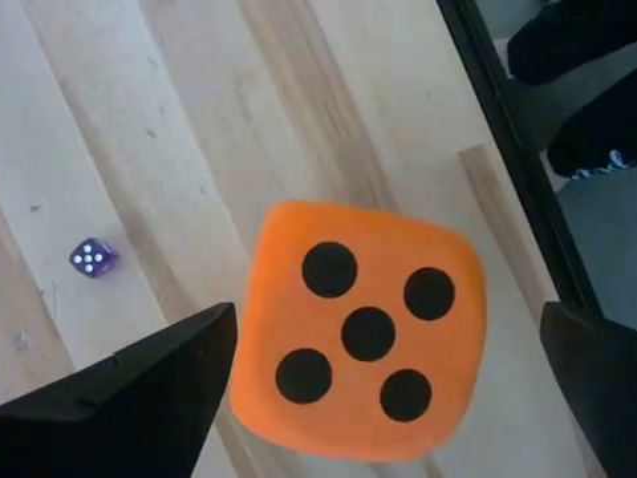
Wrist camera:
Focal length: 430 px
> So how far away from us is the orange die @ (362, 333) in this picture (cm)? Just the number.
13.0
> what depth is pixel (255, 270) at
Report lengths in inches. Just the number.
5.3
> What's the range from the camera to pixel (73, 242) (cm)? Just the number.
20.1
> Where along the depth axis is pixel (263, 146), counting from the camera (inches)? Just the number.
8.3
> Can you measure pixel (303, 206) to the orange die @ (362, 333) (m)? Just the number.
0.044
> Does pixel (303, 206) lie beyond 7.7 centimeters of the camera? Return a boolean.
True
